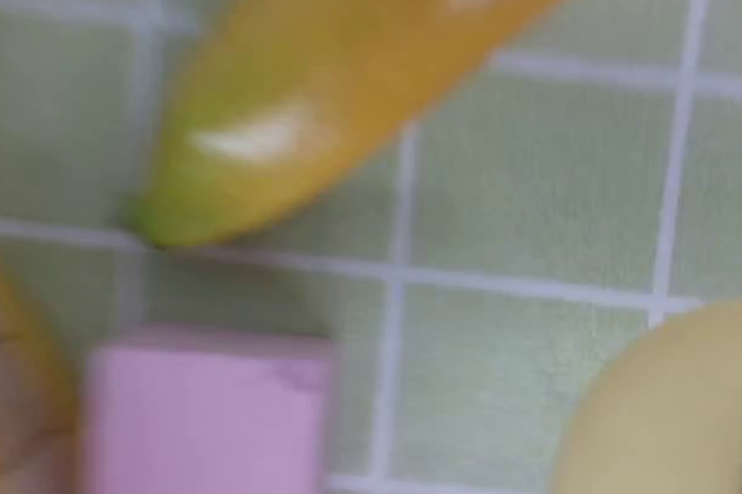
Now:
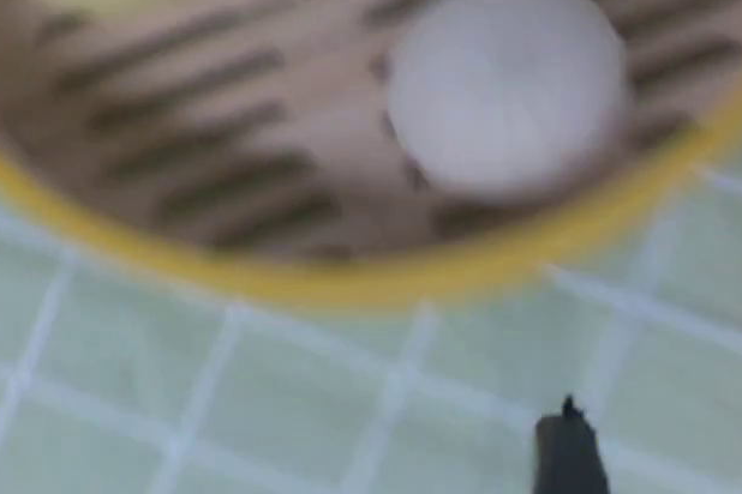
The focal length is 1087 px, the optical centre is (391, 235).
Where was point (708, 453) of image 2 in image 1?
out of view
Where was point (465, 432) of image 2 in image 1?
out of view
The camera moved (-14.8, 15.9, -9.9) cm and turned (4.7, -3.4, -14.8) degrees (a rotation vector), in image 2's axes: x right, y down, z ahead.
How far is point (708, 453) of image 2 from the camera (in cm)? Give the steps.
Same point in image 1: out of view, so can't triangulate
Depth by eye ~ 30.9 cm
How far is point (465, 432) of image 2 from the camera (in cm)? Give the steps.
Same point in image 1: out of view, so can't triangulate
Depth by eye ~ 31.6 cm
